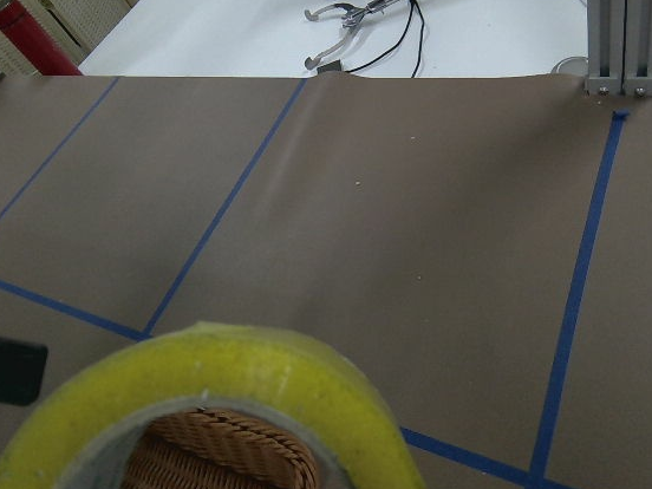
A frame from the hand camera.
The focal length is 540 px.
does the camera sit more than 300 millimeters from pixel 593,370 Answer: yes
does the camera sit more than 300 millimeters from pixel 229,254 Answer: yes
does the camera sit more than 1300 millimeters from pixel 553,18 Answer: no
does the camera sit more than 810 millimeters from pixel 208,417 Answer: no
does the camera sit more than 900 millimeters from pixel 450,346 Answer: no
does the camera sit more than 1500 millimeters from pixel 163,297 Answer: no
